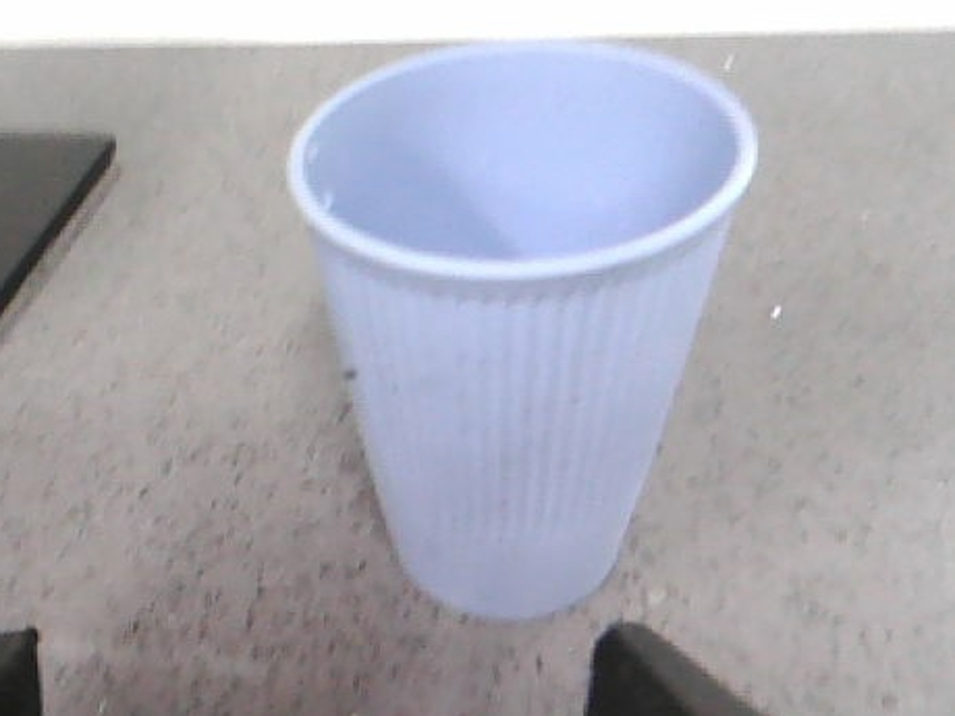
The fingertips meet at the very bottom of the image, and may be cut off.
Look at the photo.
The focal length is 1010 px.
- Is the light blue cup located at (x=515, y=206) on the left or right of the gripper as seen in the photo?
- right
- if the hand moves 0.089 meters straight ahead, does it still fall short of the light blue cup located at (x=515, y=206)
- yes
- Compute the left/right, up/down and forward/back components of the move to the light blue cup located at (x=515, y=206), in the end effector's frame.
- 0.043 meters right / 0.037 meters up / 0.130 meters forward
